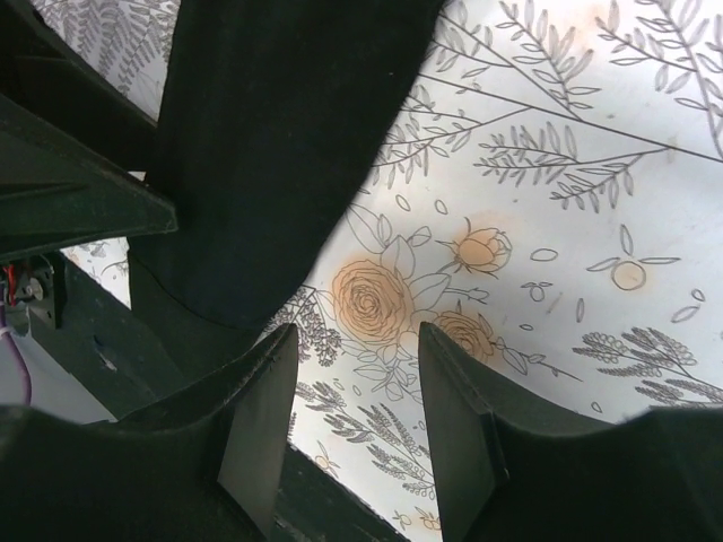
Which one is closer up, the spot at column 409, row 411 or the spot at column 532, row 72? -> The spot at column 532, row 72
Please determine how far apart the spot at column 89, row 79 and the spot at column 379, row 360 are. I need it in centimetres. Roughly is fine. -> 18 centimeters
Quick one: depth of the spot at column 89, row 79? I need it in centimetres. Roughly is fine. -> 19 centimeters
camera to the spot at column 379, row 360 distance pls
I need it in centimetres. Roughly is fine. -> 20 centimeters
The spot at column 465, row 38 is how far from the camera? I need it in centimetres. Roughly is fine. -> 14 centimeters
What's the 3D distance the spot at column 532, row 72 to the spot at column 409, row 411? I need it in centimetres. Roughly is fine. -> 14 centimeters
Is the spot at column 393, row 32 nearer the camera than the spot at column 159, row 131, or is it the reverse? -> The spot at column 393, row 32
